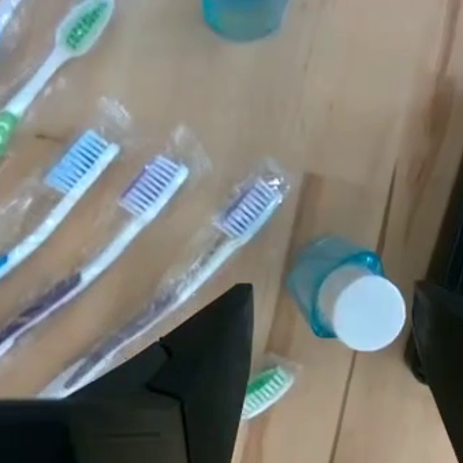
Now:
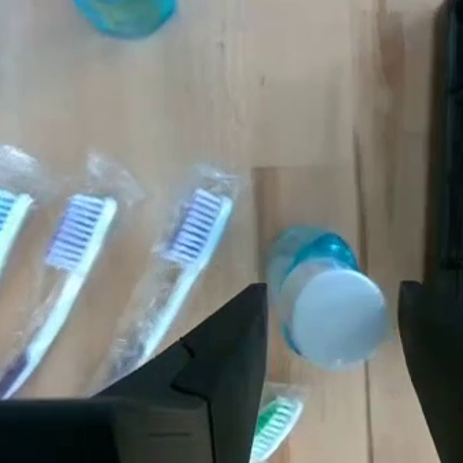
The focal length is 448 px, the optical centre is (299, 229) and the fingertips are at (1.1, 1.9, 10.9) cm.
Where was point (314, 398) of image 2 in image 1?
[304, 375]
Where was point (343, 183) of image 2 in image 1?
[374, 206]
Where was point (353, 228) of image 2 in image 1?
[372, 244]
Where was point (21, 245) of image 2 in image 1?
[100, 183]
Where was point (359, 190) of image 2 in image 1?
[386, 215]
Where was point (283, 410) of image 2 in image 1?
[278, 379]
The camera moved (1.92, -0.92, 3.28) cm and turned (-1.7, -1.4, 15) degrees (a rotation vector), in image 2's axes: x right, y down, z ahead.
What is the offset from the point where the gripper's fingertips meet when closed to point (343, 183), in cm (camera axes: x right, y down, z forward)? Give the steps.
Match in image 1: (374, 206)
Lens distortion: small
Corrected for the turn = (374, 206) rotated by (1.7, 1.4, -15) degrees = (375, 172)
Disparity in x = 375 - 343 = 32 px
Pixels from centre = 375 - 299 = 76 px
Depth = (focal length * move right - pixels from centre * move ahead) / disparity = (448 * 1.92 - 76 * 3.28) / 32 = (860.16 - 249.28) / 32 = 610.88 / 32 = 19.1 cm
Right of the camera = (x - centre x) * depth / focal length = (343 - 299) * 19.1 / 448 = 1.9 cm
Down from the camera = (y - centre y) * depth / focal length = (183 - 229) * 19.1 / 448 = -2.0 cm
From the fingertips = (right, down, depth) - fingertips = (1.9, -2.0, 19.1) - (1.1, 1.9, 10.9) = (0.8, -3.9, 8.2) cm
Between the fingers? no
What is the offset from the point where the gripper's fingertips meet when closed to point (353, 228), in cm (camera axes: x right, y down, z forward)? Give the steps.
Match in image 1: (372, 244)
Lens distortion: small
Corrected for the turn = (372, 244) rotated by (1.7, 1.4, -15) degrees = (383, 210)
Disparity in x = 383 - 353 = 30 px
Pixels from centre = 383 - 299 = 84 px
Depth = (focal length * move right - pixels from centre * move ahead) / disparity = (448 * 1.92 - 84 * 3.28) / 30 = (860.16 - 275.52) / 30 = 584.64 / 30 = 19.5 cm
Right of the camera = (x - centre x) * depth / focal length = (353 - 299) * 19.5 / 448 = 2.4 cm
Down from the camera = (y - centre y) * depth / focal length = (228 - 229) * 19.5 / 448 = 0.0 cm
From the fingertips = (right, down, depth) - fingertips = (2.4, 0.0, 19.5) - (1.1, 1.9, 10.9) = (1.3, -1.9, 8.6) cm
Between the fingers? no
